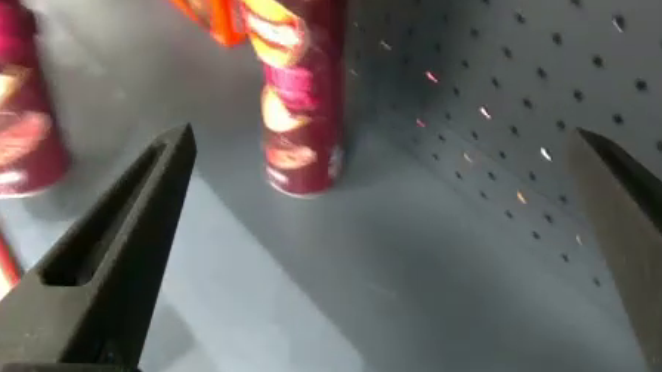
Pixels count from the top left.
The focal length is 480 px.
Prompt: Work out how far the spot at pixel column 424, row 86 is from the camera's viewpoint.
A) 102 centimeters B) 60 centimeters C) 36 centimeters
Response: C)

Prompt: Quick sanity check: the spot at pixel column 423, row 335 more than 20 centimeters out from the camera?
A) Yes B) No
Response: A)

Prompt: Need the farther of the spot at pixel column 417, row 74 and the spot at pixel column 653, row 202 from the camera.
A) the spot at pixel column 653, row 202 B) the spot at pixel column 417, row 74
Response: B)

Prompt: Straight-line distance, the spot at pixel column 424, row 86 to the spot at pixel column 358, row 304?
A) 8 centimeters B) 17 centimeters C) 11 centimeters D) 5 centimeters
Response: B)

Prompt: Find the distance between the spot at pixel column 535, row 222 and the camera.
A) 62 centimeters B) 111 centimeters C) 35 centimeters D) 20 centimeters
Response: C)

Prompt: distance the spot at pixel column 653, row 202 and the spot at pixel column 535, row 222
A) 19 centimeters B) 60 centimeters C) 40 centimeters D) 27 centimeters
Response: D)

